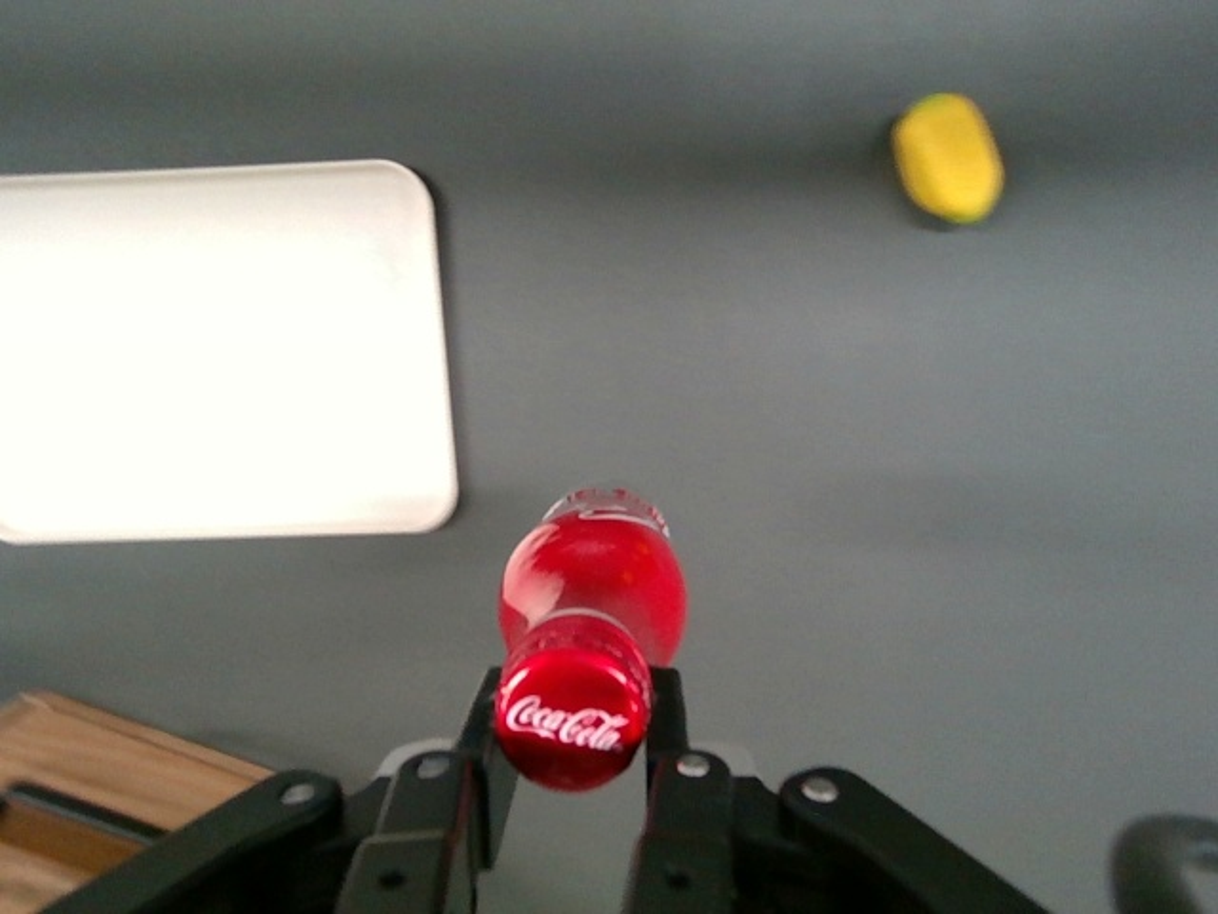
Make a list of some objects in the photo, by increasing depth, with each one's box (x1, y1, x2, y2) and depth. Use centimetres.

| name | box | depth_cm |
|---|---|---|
| yellow lemon | [893, 93, 1003, 225] | 45.8 |
| white tray | [0, 162, 457, 543] | 53.8 |
| brown wooden box | [0, 693, 270, 914] | 56.7 |

